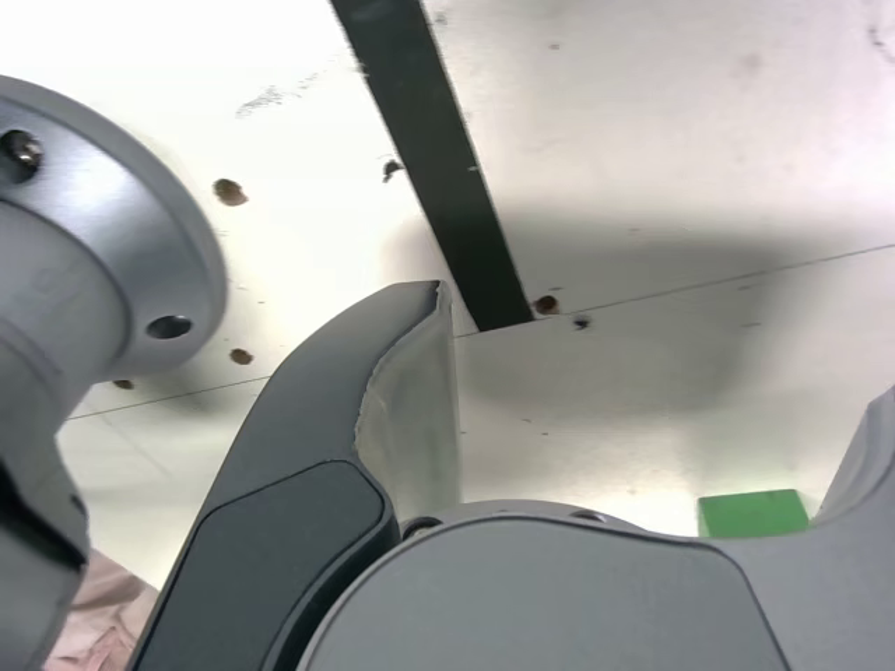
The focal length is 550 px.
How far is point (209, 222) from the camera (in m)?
0.167
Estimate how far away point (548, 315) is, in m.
0.182
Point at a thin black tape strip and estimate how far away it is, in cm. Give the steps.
Location: (435, 154)
Endpoints: (406, 172), (472, 143)
Apparent span = sqrt((472 - 406)**2 + (172 - 143)**2) = 72 px
Real span ~ 2.0 cm
Distance from the camera = focal length * real span / apparent span = 550 * 2.0 / 72 = 15.3 cm
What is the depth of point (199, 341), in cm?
18.9
